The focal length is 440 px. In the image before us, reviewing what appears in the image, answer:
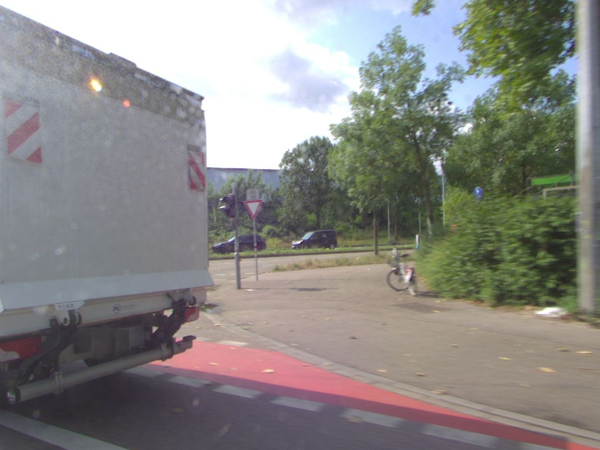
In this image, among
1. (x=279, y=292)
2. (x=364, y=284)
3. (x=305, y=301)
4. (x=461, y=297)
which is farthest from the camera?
(x=364, y=284)

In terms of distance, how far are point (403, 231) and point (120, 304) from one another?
61.9 m

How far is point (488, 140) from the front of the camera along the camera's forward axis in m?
22.3

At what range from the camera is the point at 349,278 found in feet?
51.7

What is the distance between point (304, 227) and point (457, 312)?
165ft

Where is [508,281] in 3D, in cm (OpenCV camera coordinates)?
(381, 101, 841)

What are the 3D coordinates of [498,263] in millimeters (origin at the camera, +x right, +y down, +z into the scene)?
(3737, 714, 8674)

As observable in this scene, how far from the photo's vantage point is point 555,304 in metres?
7.27

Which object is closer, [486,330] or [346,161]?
[486,330]

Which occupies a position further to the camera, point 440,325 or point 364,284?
point 364,284

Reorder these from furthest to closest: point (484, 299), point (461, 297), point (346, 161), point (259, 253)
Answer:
point (259, 253)
point (346, 161)
point (461, 297)
point (484, 299)

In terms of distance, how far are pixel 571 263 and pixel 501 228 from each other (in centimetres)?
169

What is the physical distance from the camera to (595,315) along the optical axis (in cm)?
666

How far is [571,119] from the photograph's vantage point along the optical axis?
23.5 feet

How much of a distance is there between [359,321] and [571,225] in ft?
11.7

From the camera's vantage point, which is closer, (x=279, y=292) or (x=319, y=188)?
(x=279, y=292)

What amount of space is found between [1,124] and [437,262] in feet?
29.4

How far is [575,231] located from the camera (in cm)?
710

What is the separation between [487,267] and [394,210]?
50.3 m

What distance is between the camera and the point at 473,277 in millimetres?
9014

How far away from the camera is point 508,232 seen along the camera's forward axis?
857 cm

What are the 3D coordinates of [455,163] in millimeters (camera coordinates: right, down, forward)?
(8094, -3067, 23982)

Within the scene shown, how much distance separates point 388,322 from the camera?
7740 millimetres
